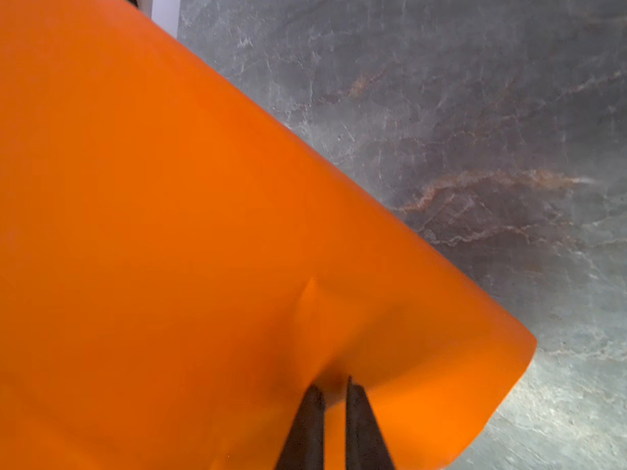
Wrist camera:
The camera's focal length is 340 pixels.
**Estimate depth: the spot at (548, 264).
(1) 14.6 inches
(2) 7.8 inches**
2

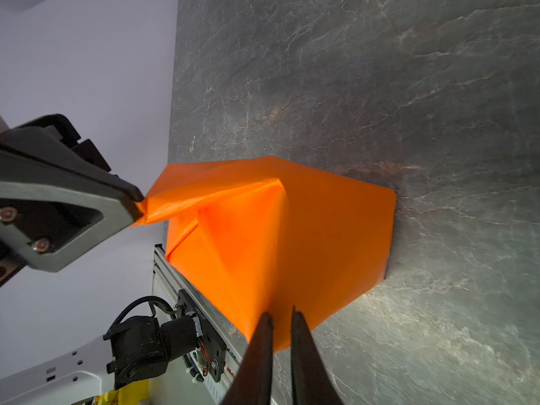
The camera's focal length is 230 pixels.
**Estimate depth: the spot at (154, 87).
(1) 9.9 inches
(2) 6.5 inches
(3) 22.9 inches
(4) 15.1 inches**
3

